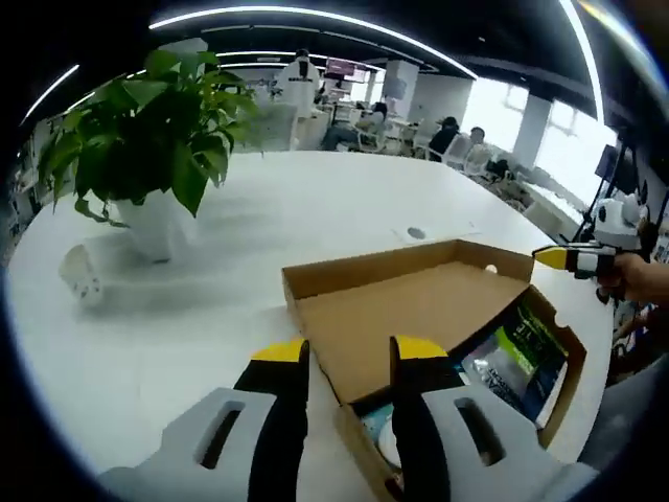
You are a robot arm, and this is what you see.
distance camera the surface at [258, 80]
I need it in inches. 190.2 inches
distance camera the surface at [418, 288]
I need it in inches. 10.6 inches
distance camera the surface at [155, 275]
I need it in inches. 9.7 inches
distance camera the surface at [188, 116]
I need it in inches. 7.4 inches
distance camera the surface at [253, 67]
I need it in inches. 178.2 inches
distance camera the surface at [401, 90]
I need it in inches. 120.3 inches
